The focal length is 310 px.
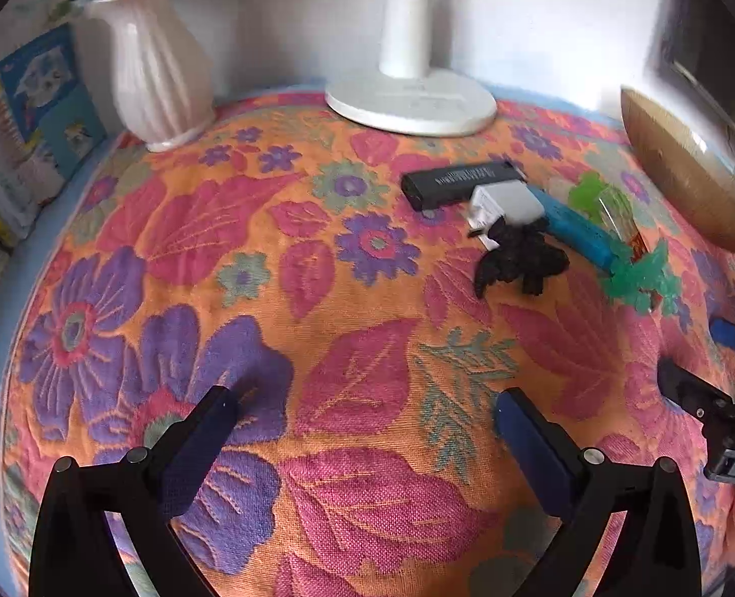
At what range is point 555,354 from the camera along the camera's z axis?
0.12m

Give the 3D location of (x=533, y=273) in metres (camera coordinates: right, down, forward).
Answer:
(0.078, -0.012, 0.130)

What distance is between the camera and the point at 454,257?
0.481 feet

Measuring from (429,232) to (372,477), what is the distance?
11.7cm

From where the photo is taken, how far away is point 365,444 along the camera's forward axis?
0.333 ft

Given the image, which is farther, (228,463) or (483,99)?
(483,99)

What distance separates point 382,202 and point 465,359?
0.10 m

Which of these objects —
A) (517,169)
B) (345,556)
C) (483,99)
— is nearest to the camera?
(345,556)

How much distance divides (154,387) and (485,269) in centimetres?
15.6

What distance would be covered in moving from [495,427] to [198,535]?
0.12 meters

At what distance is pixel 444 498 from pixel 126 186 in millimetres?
289

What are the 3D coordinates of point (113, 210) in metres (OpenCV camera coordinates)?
(-0.188, -0.066, 0.166)

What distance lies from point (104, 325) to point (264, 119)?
0.20 metres

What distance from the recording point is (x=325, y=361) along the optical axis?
0.387 feet

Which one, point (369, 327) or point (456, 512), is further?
point (369, 327)

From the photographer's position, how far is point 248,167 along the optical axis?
182 mm

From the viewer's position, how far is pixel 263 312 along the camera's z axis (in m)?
0.13

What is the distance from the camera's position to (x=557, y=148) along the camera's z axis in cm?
21.7

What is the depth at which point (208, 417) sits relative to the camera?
0.08 metres

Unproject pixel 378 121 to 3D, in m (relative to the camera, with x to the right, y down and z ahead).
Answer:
(0.009, -0.131, 0.204)

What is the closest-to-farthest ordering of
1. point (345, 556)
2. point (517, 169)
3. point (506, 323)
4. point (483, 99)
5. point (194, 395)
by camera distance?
point (345, 556) < point (194, 395) < point (506, 323) < point (517, 169) < point (483, 99)

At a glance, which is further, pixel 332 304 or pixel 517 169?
pixel 517 169

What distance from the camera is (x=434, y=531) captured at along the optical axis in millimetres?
84
